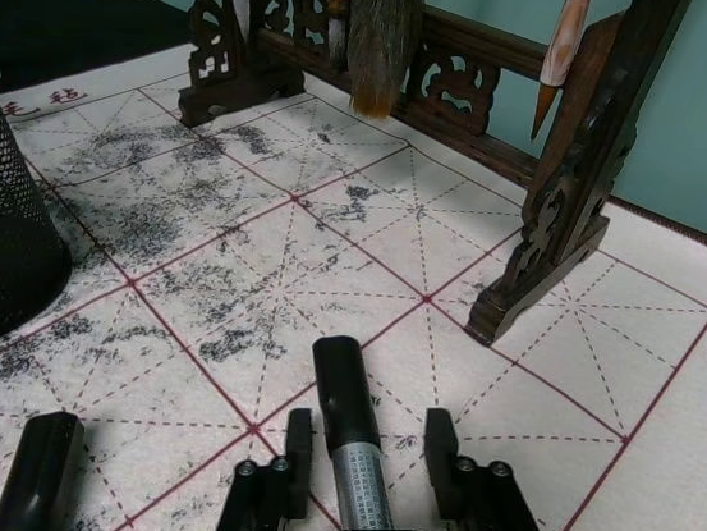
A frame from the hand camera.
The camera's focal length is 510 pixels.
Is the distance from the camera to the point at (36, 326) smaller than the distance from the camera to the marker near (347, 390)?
no

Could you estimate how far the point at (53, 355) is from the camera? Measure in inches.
8.3 in

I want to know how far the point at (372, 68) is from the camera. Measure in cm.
23.3 cm

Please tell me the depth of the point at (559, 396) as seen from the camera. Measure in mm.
207 mm

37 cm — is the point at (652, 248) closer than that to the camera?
yes

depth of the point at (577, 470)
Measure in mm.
185 mm

